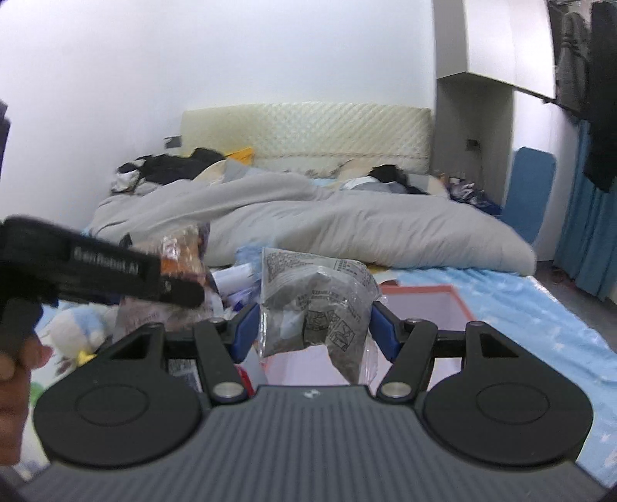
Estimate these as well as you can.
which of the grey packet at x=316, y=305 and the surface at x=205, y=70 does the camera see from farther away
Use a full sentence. Between the grey packet at x=316, y=305 and the surface at x=205, y=70, the object deeper in the scene is the surface at x=205, y=70.
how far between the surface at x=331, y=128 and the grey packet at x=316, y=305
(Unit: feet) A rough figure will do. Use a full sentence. From the surface at x=331, y=128 to the grey packet at x=316, y=305 it is 6 feet.
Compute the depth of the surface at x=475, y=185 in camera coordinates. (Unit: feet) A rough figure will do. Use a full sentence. Measured from the camera, the surface at x=475, y=185 is 6 feet away.
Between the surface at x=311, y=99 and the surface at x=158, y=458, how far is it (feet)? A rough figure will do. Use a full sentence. As the crow flies, the surface at x=158, y=458 to the surface at x=311, y=99 is 7 feet.
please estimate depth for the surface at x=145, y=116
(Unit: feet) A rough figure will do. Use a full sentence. From the lens, the surface at x=145, y=116 is about 6 feet away.
